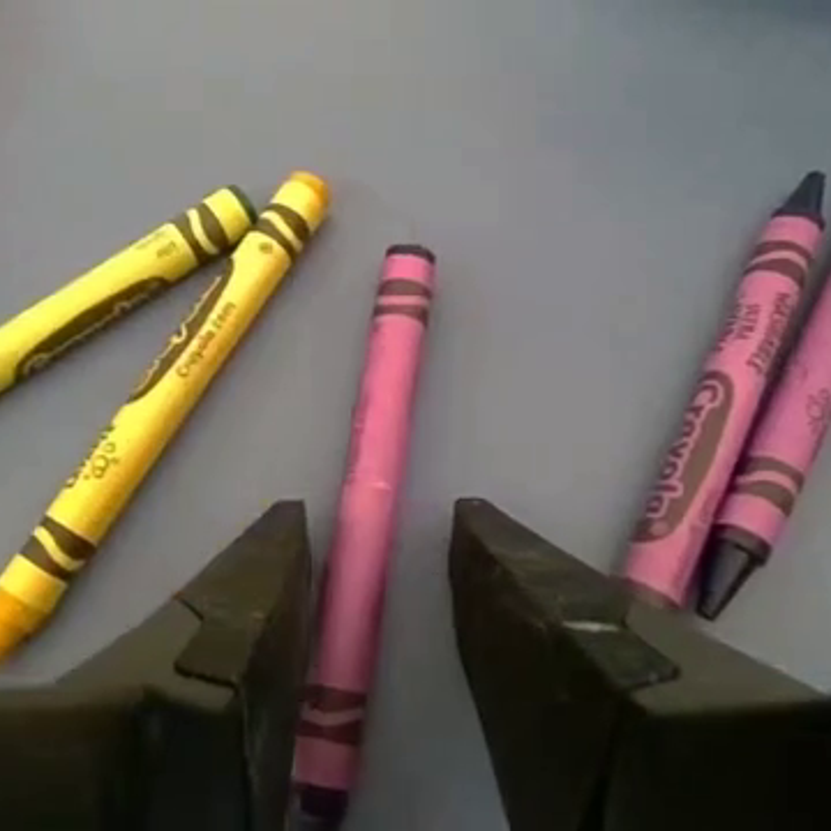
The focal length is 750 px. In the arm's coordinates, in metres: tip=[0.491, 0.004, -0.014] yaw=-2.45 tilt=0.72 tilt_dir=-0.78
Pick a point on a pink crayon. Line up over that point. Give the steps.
Pink crayon: pixel (363, 483)
Going straight down, the gripper lands at: (382, 540)
Error right in the image ≈ -0.002 m
Error up in the image ≈ 0.005 m
Image right, in the arm's axes = (cos(yaw), sin(yaw)) = (cos(-2.45), sin(-2.45)) = (-0.770, -0.638)
Image up, in the arm's axes = (-sin(yaw), cos(yaw)) = (0.638, -0.770)
Move = error right × image right + error up × image up = -0.002 × (-0.770, -0.638) + 0.005 × (0.638, -0.770) = (0.005, -0.003) m
Target = tip + move = (0.491, 0.004) + (0.005, -0.003) = (0.496, 0.001) m
Distance to move = √(0.005² + (-0.003)²) = 0.006 m
Lined up to begin with (within 0.02 m)? 0.006 < 0.02, so yes
